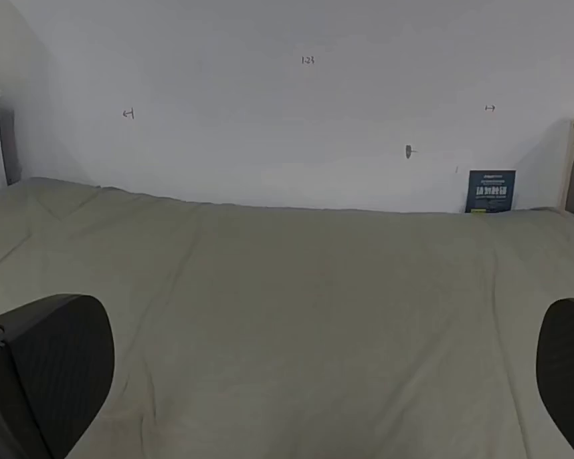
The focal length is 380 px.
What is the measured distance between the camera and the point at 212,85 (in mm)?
1160

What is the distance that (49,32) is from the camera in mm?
1160

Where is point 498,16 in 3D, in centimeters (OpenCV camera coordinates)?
(67.5, -64.4, 93.8)

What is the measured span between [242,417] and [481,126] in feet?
3.564

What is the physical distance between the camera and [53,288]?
0.721 m

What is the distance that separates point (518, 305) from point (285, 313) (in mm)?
459

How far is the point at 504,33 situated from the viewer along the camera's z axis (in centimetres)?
95.8

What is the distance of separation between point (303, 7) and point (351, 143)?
461 mm

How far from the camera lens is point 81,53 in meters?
1.177

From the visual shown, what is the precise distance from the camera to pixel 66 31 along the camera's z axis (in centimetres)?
114.9

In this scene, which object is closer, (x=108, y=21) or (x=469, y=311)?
(x=469, y=311)

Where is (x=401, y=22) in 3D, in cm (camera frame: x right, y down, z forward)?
(34.8, -62.1, 99.6)

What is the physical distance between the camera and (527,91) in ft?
3.364

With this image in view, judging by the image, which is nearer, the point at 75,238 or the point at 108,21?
the point at 75,238

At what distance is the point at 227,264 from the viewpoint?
0.873 metres

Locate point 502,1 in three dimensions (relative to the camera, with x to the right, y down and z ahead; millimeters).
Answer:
(691, -692, 912)

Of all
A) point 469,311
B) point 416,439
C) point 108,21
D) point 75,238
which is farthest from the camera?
point 108,21

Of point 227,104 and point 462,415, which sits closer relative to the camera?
point 462,415

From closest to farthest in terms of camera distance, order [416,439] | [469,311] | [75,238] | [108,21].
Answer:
[416,439]
[469,311]
[75,238]
[108,21]

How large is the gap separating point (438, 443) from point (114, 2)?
4.854 feet

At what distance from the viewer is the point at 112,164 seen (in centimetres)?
133.4

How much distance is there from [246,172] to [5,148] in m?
1.149

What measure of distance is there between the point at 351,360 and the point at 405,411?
0.423ft
